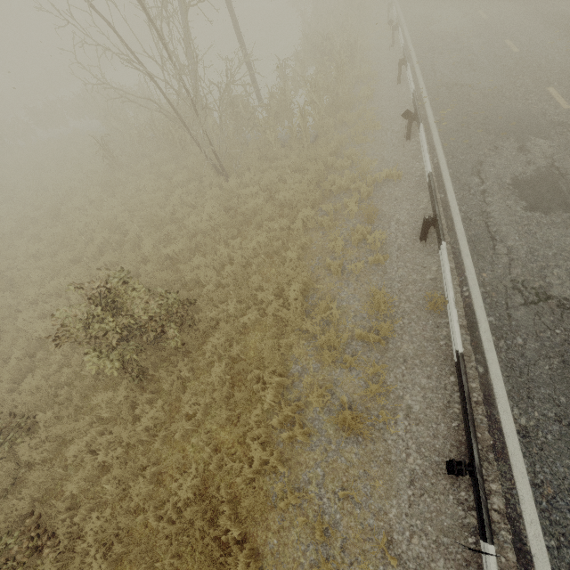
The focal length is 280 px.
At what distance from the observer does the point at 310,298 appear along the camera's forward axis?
23.2ft

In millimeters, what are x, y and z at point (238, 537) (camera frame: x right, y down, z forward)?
(-742, 4007, 4523)

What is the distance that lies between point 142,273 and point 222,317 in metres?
3.52

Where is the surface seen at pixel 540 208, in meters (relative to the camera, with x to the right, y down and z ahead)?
(6.03, -1.80, 6.73)

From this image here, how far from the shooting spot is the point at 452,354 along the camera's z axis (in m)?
5.46

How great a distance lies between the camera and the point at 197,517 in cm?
474

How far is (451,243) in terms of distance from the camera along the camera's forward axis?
696cm

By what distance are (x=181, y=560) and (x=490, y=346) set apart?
6.40 meters

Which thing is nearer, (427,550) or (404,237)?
(427,550)

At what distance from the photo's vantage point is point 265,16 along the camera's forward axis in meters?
31.8

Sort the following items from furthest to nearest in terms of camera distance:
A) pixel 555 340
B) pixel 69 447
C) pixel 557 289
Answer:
pixel 69 447 → pixel 557 289 → pixel 555 340

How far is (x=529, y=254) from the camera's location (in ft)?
20.1

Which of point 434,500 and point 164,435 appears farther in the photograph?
point 164,435

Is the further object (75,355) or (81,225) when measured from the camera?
(81,225)

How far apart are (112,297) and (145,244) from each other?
406 centimetres

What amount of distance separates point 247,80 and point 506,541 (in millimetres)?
24400

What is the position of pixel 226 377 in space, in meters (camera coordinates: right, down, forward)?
(-1.25, 1.98, 6.11)

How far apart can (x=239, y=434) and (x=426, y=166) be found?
821 cm

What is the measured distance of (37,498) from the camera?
5812 mm

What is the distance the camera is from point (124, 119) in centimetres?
1582

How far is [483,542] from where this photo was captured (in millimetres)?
3766

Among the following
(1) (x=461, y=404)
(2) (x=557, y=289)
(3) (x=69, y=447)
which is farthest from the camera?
(3) (x=69, y=447)

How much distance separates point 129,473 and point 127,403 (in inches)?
59.7
